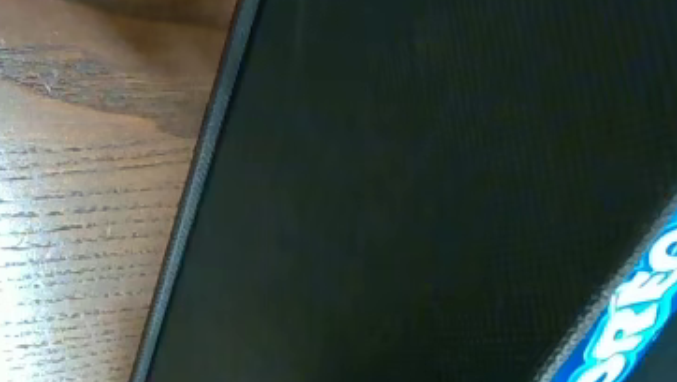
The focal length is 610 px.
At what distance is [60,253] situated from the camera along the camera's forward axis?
0.122 metres

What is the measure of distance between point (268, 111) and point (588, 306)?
6.4 cm

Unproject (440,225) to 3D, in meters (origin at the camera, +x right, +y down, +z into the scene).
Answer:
(0.013, 0.004, 0.080)

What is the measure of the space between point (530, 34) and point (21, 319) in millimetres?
115

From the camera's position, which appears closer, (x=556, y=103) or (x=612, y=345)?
(x=556, y=103)

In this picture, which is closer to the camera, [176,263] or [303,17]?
[303,17]

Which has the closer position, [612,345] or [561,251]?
[561,251]

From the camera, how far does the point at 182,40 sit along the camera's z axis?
111 millimetres

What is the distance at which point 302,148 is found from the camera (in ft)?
0.336

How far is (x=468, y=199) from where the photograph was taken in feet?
0.252

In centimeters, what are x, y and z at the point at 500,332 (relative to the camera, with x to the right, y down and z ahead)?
(1.8, 1.6, 7.4)

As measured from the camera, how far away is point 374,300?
90mm

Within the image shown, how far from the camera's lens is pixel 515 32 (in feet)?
0.236

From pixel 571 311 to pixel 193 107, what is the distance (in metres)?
0.081

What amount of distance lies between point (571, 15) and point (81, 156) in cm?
8.7

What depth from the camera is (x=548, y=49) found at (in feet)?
0.226

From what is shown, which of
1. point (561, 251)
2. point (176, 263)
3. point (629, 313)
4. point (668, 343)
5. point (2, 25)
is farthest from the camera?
point (668, 343)

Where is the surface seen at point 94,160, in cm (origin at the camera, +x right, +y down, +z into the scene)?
(-4.8, -0.6, 11.4)

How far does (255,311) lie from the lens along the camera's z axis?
0.376 feet

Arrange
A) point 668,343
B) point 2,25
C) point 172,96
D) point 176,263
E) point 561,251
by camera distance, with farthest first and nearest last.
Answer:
point 668,343 > point 176,263 > point 172,96 > point 2,25 > point 561,251

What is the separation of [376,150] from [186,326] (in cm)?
7.4

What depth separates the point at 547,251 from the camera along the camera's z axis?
69mm
